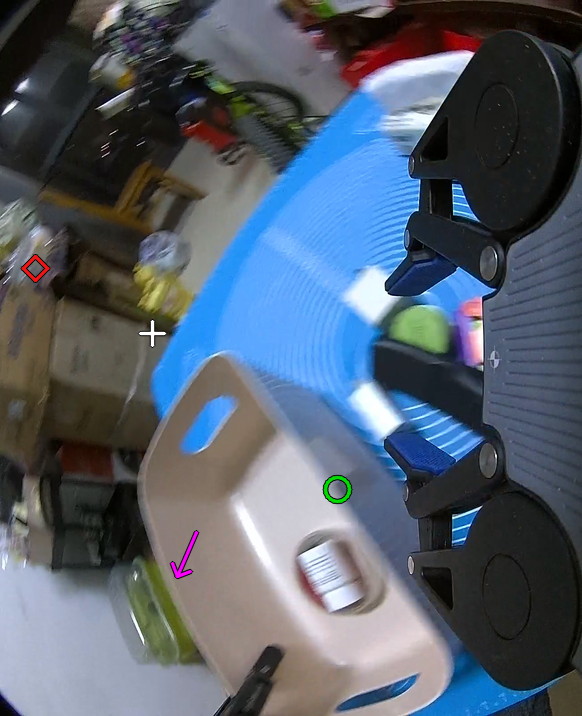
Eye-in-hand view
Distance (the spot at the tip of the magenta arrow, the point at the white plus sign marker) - 1.11 meters.
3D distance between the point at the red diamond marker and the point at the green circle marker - 1.32 meters.
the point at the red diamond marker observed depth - 0.87 meters.
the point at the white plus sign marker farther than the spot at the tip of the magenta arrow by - 0.94 meters.
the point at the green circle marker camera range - 0.18 meters.
